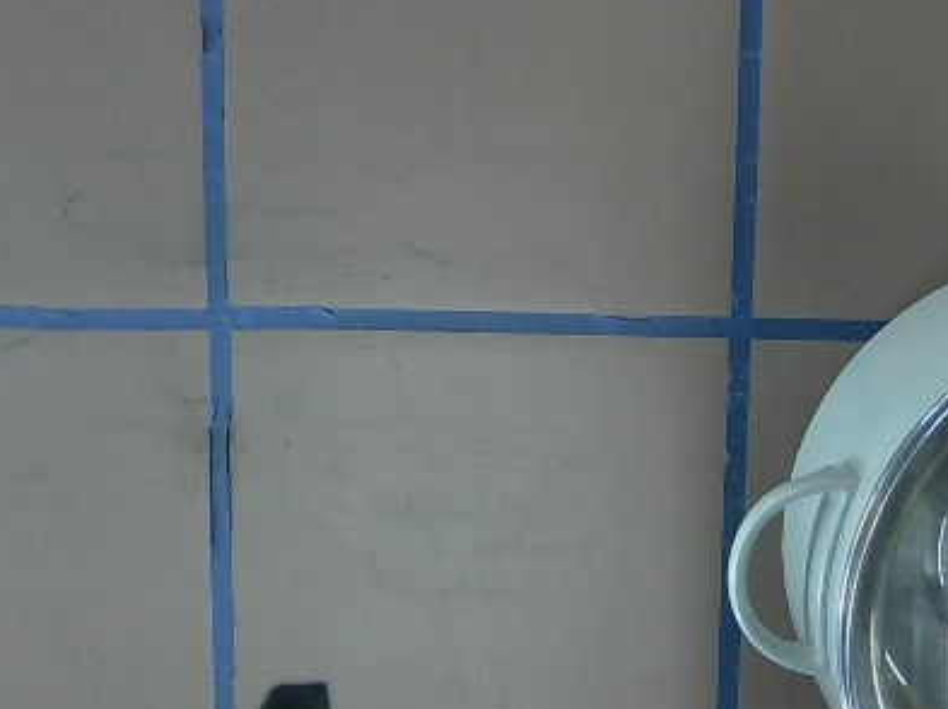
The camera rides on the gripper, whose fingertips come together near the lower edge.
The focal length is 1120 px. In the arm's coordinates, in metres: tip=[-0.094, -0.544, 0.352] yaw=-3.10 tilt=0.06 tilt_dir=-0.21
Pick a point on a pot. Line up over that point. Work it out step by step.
Pot: at (859, 420)
Where the gripper would land: (646, 358)
Error right in the picture ≈ 0.078 m
Error up in the picture ≈ -0.009 m
Picture right, in the arm's axes = (cos(yaw), sin(yaw)) = (cos(-3.10), sin(-3.10)) = (-0.999, -0.042)
Picture up, in the arm's axes = (-sin(yaw), cos(yaw)) = (0.042, -0.999)
Move = error right · picture right + error up · picture up = 0.078 · (-0.999, -0.042) + (-0.009) · (0.042, -0.999) = (-0.078, 0.006) m
Target = tip + move = (-0.094, -0.544) + (-0.078, 0.006) = (-0.172, -0.538) m
Length of the move = √((-0.078)² + 0.006²) = 0.078 m
Lined up already (within 0.02 m)? 0.078 ≥ 0.02, so no
